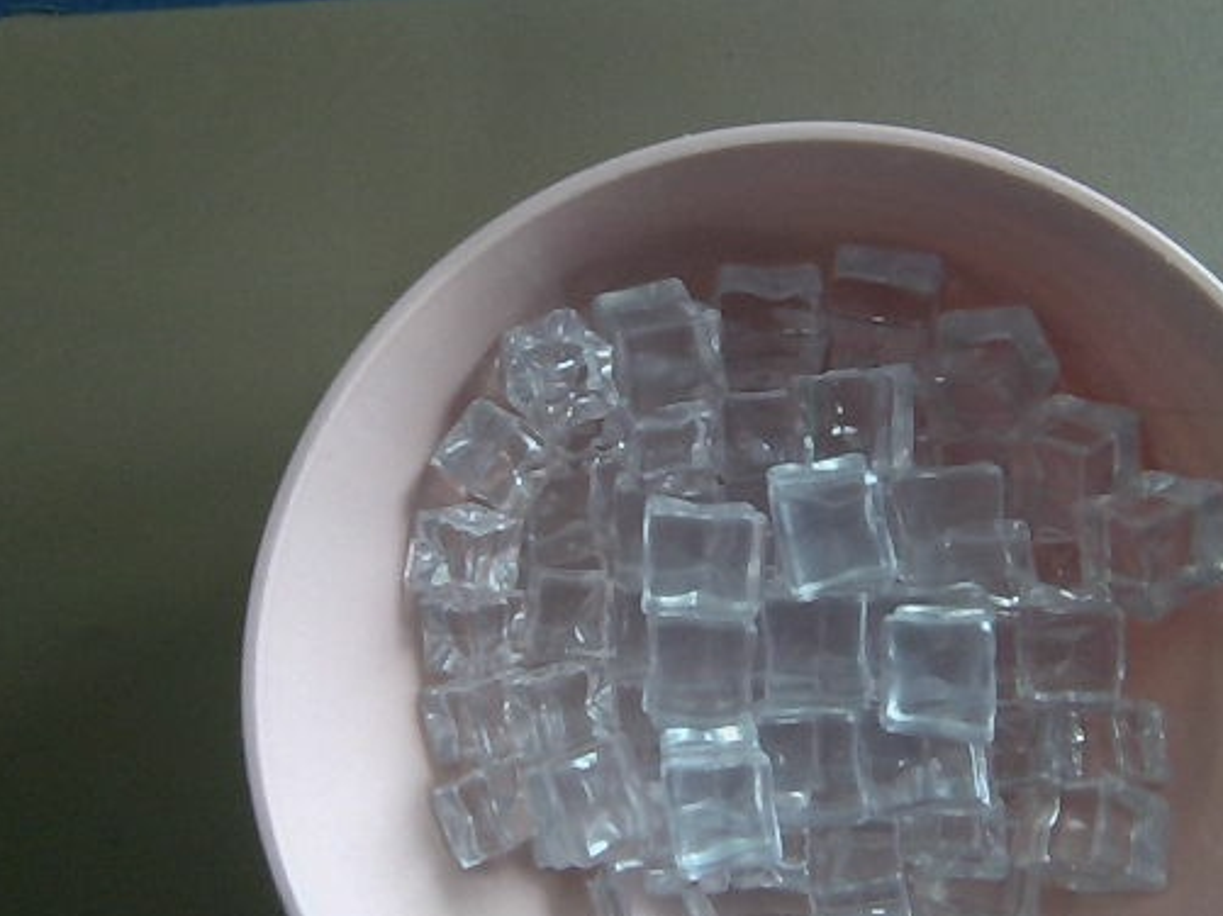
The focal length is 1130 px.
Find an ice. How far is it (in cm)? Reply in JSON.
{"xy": [1151, 539], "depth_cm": 23.1}
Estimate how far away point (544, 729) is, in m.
0.249
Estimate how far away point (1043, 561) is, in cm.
23.6
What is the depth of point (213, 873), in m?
0.307
